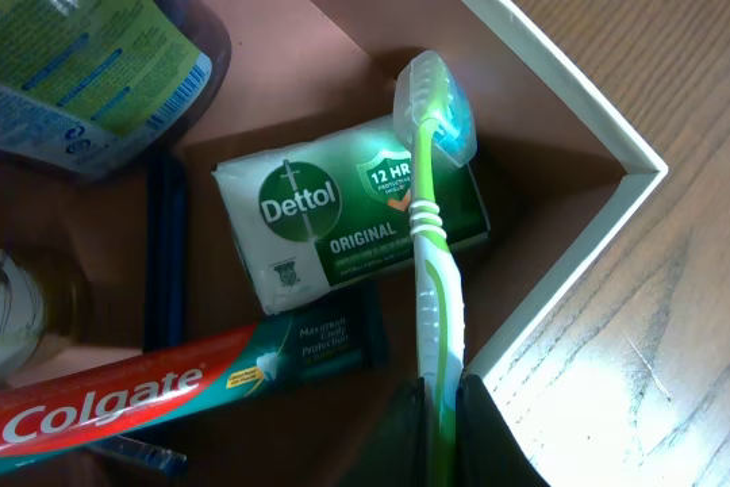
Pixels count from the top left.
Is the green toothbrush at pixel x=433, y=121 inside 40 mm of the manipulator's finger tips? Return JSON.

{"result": false}

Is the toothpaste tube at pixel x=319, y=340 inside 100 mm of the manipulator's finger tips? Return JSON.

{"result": true}

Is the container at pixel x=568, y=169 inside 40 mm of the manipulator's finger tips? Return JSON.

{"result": false}

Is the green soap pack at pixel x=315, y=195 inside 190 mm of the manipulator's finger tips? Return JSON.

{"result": true}

